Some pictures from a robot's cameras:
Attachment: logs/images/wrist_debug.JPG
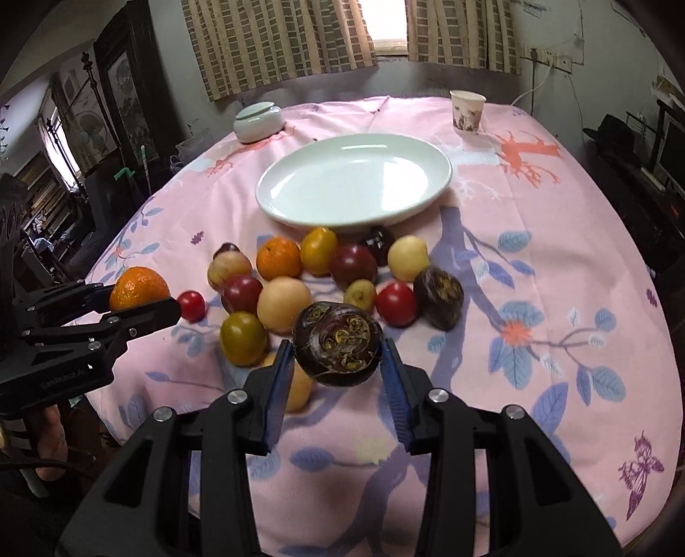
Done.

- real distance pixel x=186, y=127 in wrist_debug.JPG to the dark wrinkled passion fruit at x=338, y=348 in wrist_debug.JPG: 193.5 cm
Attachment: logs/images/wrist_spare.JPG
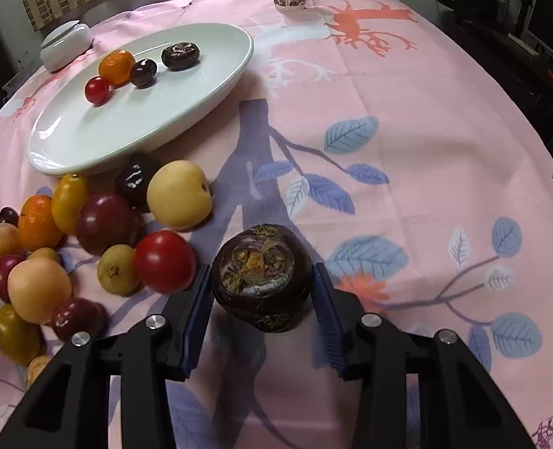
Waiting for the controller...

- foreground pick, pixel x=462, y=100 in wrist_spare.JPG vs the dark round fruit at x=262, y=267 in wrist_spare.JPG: The dark round fruit at x=262, y=267 in wrist_spare.JPG
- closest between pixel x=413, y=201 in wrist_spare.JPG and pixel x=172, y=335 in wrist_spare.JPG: Pixel x=172, y=335 in wrist_spare.JPG
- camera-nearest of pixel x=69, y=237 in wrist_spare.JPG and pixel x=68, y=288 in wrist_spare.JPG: Pixel x=68, y=288 in wrist_spare.JPG
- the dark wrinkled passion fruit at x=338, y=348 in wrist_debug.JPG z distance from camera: 10.9 cm
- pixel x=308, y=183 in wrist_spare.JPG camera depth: 15.7 cm
